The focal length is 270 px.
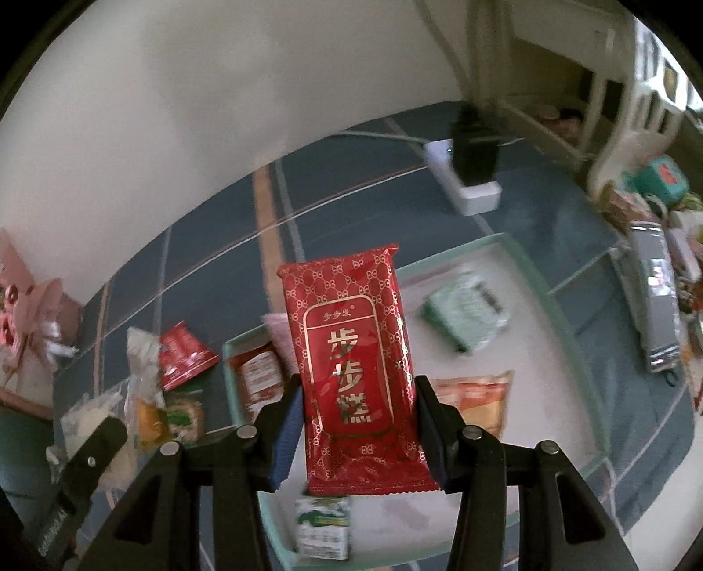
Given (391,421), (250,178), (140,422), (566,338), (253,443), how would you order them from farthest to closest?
(250,178), (140,422), (566,338), (391,421), (253,443)

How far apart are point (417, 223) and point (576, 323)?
0.201m

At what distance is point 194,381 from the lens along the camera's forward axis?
0.259 metres

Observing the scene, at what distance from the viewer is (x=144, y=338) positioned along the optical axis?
235mm

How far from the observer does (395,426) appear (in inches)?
3.93

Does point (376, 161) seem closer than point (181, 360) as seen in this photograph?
No

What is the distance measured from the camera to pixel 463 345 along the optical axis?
19.5 centimetres

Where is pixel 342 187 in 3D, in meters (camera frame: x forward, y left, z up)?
(0.328, 0.013, 0.159)

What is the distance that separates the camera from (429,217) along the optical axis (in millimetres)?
279

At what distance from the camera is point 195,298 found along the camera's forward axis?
0.317 meters

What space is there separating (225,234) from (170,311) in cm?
13.8

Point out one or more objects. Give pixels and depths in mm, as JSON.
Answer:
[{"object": "small green-and-white carton", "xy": [323, 527], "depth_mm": 159}, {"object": "orange packet", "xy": [476, 395], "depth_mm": 162}, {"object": "green-and-white packet", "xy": [465, 312], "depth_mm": 200}, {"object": "red-labelled packet", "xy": [259, 378], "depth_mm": 223}]

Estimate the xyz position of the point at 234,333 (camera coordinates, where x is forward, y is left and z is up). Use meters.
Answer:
(0.279, 0.131, -0.028)

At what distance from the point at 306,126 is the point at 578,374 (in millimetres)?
492

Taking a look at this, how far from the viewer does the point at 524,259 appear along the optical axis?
0.205 meters

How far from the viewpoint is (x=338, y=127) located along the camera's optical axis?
1.257 feet

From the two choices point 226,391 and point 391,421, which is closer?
point 391,421

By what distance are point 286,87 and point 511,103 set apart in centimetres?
41.1
